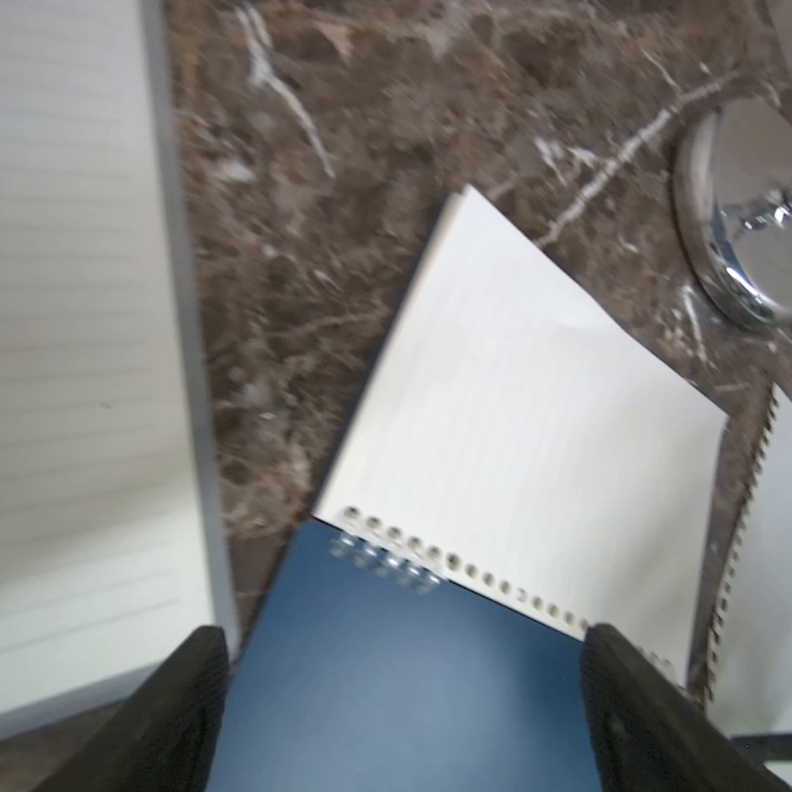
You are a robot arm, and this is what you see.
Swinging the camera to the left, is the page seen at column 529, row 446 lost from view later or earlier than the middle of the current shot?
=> earlier
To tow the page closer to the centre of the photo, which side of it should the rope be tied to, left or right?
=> left
